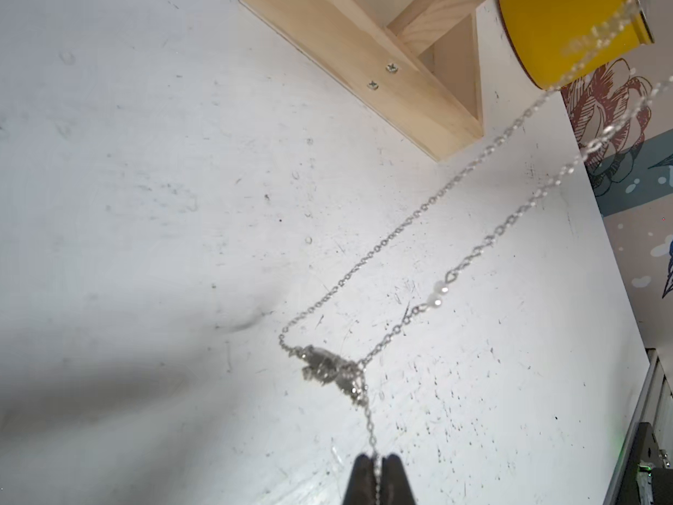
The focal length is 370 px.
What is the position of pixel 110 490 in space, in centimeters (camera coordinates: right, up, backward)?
(-6.0, -6.0, -10.4)

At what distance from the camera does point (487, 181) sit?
0.985 ft

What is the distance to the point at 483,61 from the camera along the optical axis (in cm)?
36.6

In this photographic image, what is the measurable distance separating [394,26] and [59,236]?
0.565ft

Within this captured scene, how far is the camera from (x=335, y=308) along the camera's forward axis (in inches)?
6.55

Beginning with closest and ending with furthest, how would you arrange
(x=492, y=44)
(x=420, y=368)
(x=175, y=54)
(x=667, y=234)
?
(x=175, y=54) < (x=420, y=368) < (x=492, y=44) < (x=667, y=234)

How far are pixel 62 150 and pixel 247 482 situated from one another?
11.3 centimetres

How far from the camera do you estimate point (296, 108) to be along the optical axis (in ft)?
0.604

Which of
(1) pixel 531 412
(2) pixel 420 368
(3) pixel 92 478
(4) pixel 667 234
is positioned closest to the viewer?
(3) pixel 92 478

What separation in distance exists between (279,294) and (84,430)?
70mm

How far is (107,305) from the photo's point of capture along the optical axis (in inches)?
4.54

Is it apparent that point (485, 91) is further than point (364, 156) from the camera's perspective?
Yes

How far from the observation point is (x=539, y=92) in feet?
1.538

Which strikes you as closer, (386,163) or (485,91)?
(386,163)

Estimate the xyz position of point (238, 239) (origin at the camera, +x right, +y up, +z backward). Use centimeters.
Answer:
(-3.6, 0.4, -14.7)

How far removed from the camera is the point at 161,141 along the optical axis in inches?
5.44

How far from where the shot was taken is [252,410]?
5.22 inches

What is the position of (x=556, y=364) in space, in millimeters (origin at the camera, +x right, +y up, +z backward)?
(191, -90, -297)

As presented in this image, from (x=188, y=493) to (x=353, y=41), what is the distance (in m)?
0.190

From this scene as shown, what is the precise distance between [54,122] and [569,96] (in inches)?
28.03

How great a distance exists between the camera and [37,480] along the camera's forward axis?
97 mm

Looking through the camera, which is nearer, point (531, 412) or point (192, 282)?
point (192, 282)

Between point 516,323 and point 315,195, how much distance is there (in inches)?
7.50
